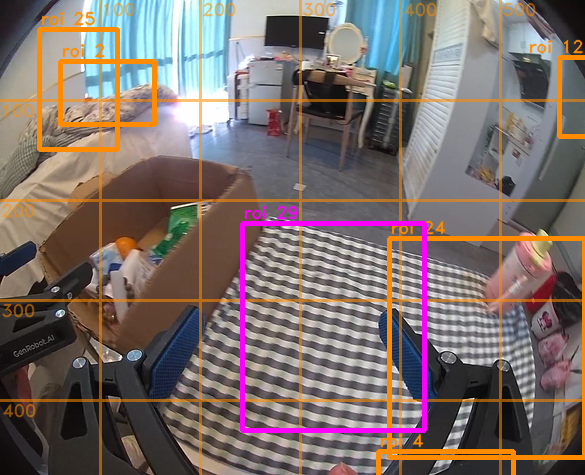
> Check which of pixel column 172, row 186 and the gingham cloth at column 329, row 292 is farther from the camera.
pixel column 172, row 186
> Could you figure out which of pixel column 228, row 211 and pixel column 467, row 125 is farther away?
pixel column 467, row 125
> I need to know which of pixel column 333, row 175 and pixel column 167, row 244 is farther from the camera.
pixel column 333, row 175
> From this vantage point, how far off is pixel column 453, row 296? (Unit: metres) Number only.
0.298
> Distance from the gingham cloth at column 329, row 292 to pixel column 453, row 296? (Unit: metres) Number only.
0.219
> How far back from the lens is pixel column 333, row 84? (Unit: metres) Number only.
1.138
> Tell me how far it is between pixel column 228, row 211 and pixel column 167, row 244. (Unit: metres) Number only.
0.102
